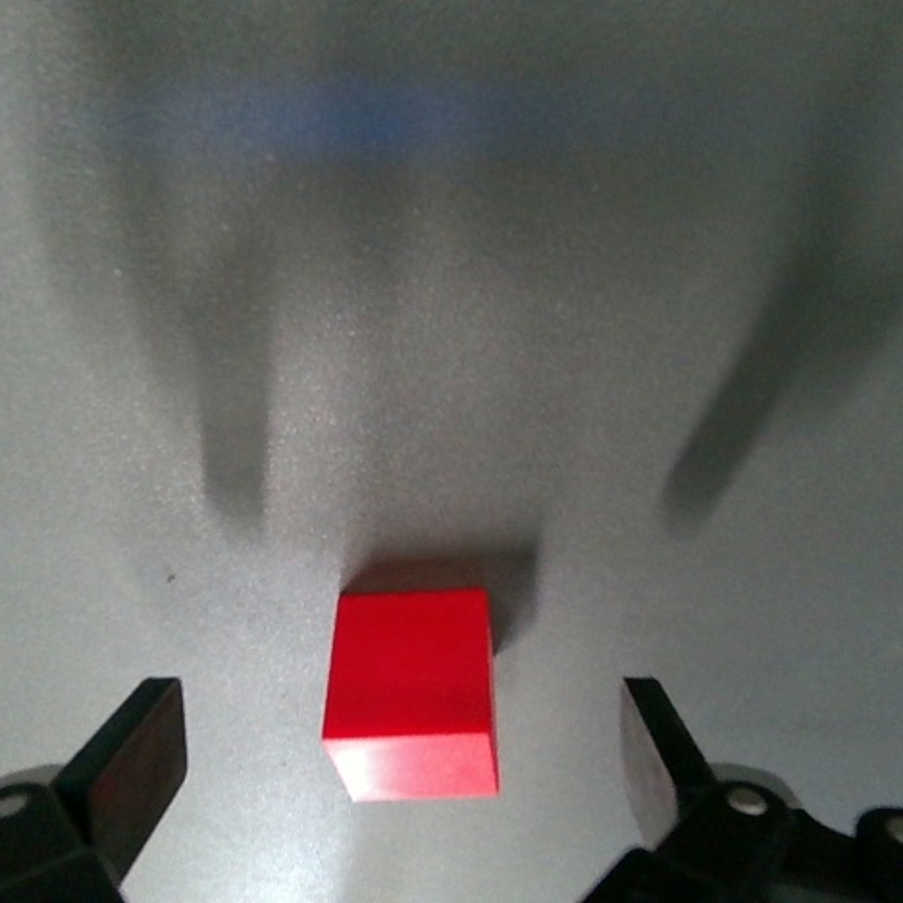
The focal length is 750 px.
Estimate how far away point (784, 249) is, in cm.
11.7
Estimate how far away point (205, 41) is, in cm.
9.9
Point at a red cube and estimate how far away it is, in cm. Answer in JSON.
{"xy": [411, 690], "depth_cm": 15.2}
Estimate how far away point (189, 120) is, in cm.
10.6
